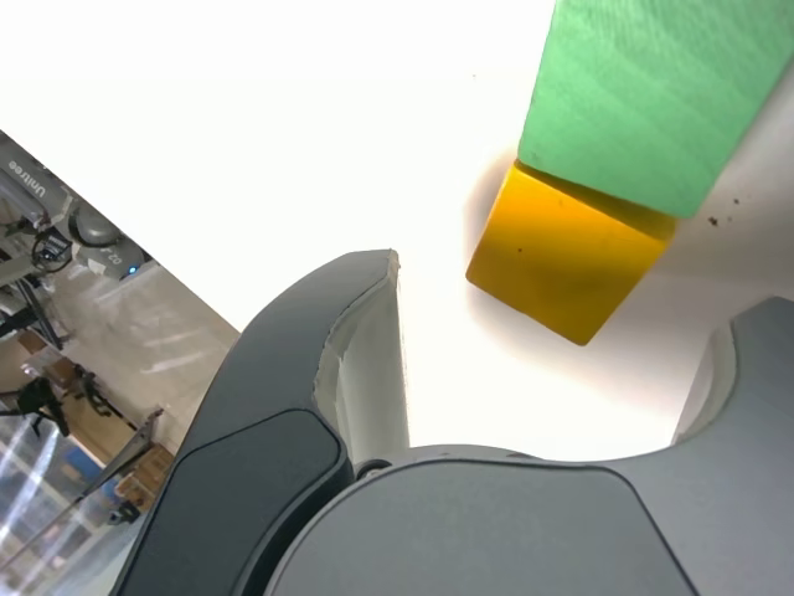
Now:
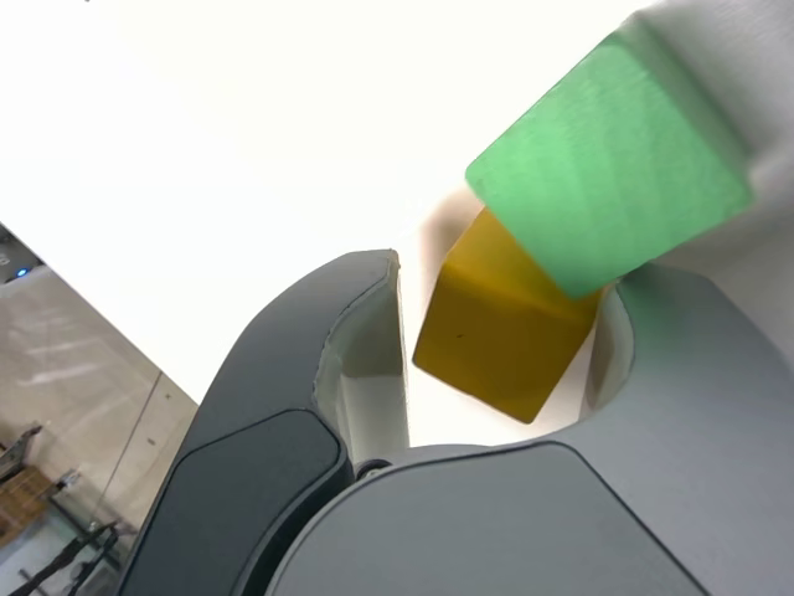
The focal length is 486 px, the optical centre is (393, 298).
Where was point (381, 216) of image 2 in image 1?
[419, 159]
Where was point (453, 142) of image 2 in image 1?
[479, 70]
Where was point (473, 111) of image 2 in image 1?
[495, 33]
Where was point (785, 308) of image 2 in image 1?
out of view
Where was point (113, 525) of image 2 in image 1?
hidden
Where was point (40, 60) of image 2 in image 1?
[115, 58]
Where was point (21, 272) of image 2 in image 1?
[132, 269]
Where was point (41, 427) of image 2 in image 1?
[163, 410]
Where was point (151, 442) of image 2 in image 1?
hidden
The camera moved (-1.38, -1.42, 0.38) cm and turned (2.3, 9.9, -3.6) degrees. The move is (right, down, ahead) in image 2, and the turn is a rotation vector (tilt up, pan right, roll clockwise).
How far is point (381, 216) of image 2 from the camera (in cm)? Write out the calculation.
Match in image 1: (419, 159)
Lens distortion: small
Without the rotation = (419, 159) rotated by (-2.3, -9.9, 3.6) degrees = (343, 179)
Shift in x = 343 - 381 = -38 px
Pixels from centre = 343 - 393 = -50 px
Depth = (focal length * move right - pixels from centre * move ahead) / shift = (486 * (-1.38) - (-50) * 0.38) / (-38) = (-670.68 - (-19)) / (-38) = -651.68 / (-38) = 17.1 cm
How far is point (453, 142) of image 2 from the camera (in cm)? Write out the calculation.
Match in image 1: (479, 70)
Lens distortion: small
Without the rotation = (479, 70) rotated by (-2.3, -9.9, 3.6) degrees = (406, 100)
Shift in x = 406 - 453 = -47 px
Pixels from centre = 406 - 393 = 13 px
Depth = (focal length * move right - pixels from centre * move ahead) / shift = (486 * (-1.38) - 13 * 0.38) / (-47) = (-670.68 - 4.94) / (-47) = -675.62 / (-47) = 14.4 cm
